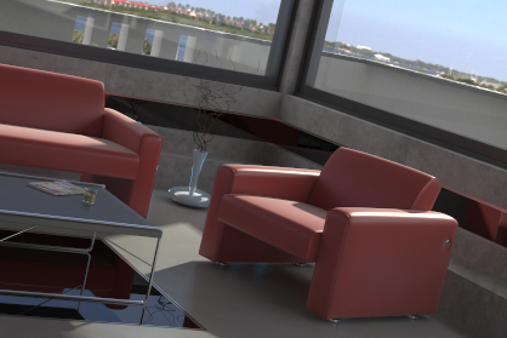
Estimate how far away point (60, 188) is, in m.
6.36
